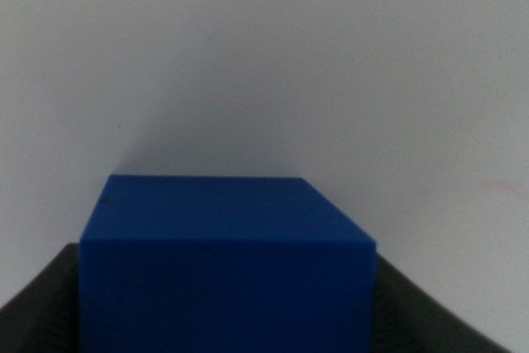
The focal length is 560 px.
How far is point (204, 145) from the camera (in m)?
0.152
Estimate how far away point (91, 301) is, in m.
0.097
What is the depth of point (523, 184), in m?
0.156
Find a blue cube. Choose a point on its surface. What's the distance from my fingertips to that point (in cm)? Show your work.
Where the fingertips would meet: at (217, 285), depth ≈ 11.9 cm
Blue cube: at (228, 261), depth ≈ 9.8 cm
Forward = object depth - fingertip depth = 9.8 - 11.9 = -2.1 cm
Right of the fingertips ≈ 0.1 cm
Down from the fingertips ≈ -1.0 cm
Straight-line distance = √(forward² + right² + down²) = √((-2.1)² + 0.1² + (-1.0)²) = 2.3 cm
